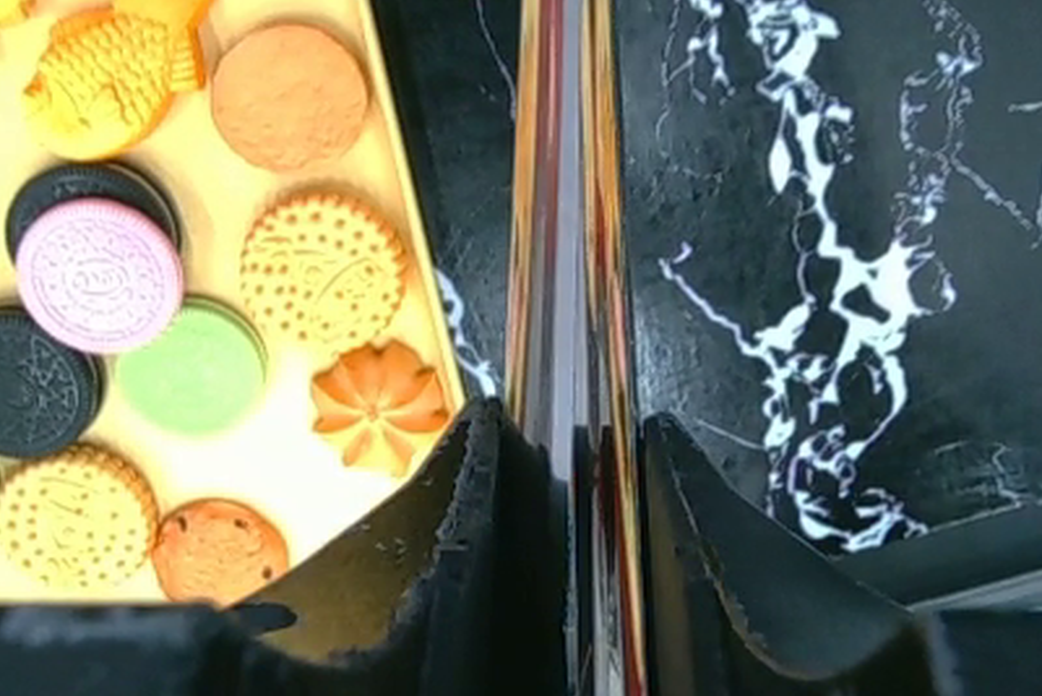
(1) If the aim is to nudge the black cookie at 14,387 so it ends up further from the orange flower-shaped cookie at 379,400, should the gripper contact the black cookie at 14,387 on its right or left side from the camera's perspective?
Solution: right
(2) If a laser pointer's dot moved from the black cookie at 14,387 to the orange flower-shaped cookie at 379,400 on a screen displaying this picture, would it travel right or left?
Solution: right
